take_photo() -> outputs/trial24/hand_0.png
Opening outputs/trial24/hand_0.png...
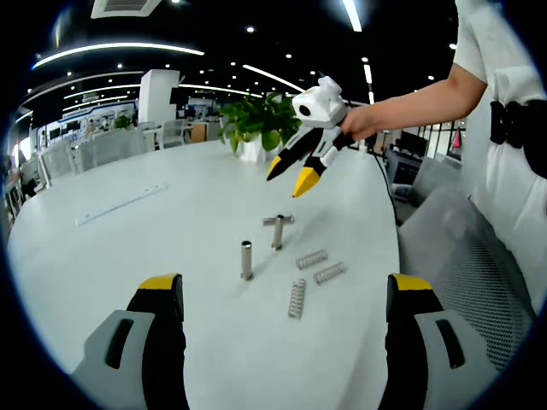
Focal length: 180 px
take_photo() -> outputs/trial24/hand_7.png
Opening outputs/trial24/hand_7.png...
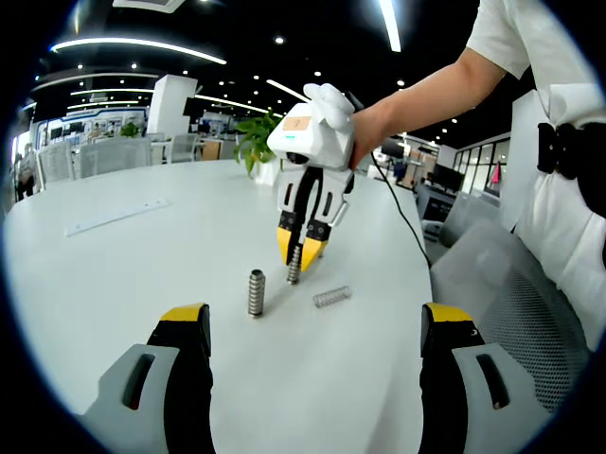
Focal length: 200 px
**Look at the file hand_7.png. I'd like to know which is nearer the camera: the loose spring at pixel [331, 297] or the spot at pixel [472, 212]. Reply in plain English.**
The loose spring at pixel [331, 297], by the look of it.

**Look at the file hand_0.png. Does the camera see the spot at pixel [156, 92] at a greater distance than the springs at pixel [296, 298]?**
yes

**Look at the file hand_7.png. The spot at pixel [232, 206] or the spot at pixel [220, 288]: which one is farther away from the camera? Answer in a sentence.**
My answer is the spot at pixel [232, 206].

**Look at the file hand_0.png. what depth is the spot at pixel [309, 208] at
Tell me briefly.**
Close to 1.4 ft.

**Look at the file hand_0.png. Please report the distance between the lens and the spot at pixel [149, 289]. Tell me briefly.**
Around 0.2 ft.

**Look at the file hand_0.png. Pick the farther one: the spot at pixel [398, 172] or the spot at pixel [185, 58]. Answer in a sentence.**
The spot at pixel [185, 58] sits farther back.

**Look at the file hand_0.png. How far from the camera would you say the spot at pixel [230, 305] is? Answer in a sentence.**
The camera is 0.6 ft from the spot at pixel [230, 305].

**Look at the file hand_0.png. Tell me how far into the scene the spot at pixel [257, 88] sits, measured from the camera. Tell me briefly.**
18.5 ft, roughly.

